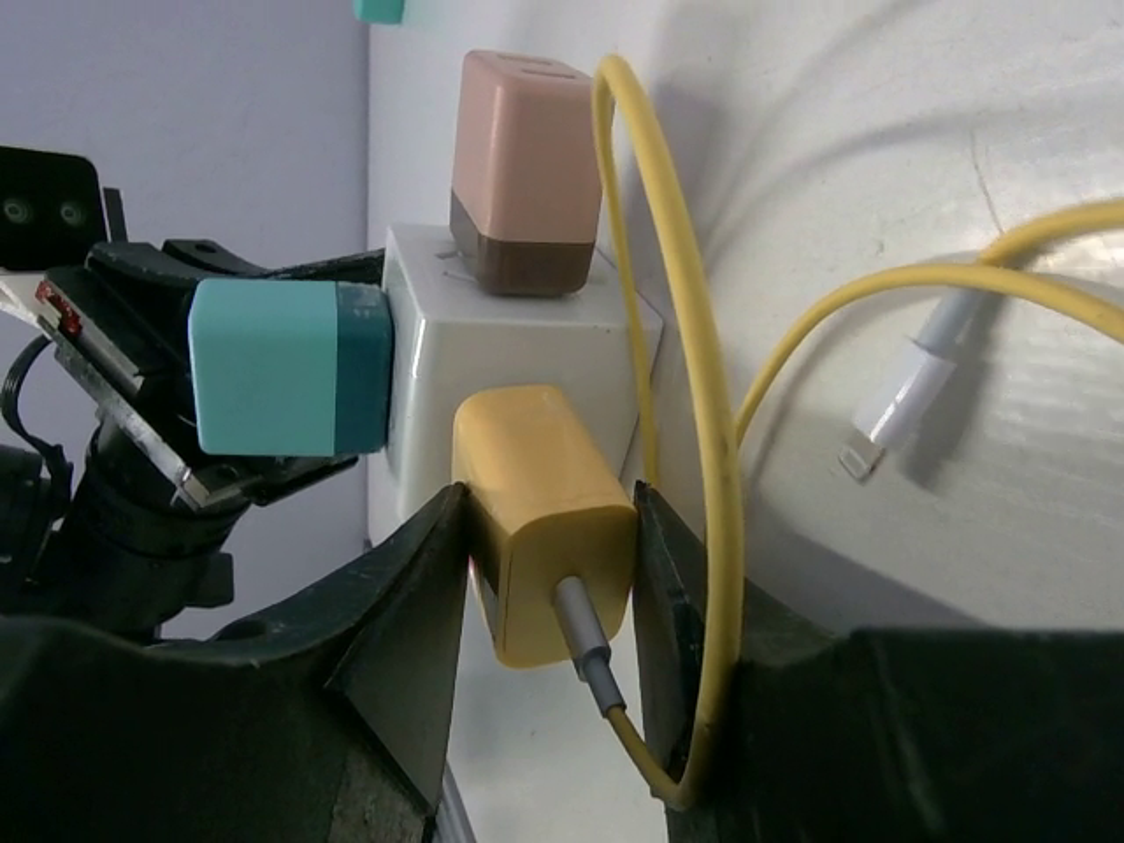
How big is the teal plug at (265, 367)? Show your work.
True size ≈ 4.6 cm
Edges: (192, 367), (390, 367)
Size in the image = 390 - 192 = 198 px
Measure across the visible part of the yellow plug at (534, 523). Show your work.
True size ≈ 3.2 cm
Edges: (471, 537), (629, 503)
Size in the image = √((629 - 471)² + (537 - 503)²) = 162 px
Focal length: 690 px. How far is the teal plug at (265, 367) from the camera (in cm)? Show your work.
Depth = focal length · true size / size in the image = 690 · 4.6 / 198 = 16.0 cm
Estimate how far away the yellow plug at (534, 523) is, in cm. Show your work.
Depth = focal length · true size / size in the image = 690 · 3.2 / 162 = 13.6 cm
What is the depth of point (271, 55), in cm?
68.6
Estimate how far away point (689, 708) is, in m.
0.062
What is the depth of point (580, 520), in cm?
12.5
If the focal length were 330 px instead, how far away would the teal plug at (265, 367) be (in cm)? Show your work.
Depth = focal length · true size / size in the image = 330 · 4.6 / 198 = 7.7 cm
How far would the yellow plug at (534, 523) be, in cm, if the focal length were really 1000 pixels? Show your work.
Depth = focal length · true size / size in the image = 1000 · 3.2 / 162 = 19.8 cm
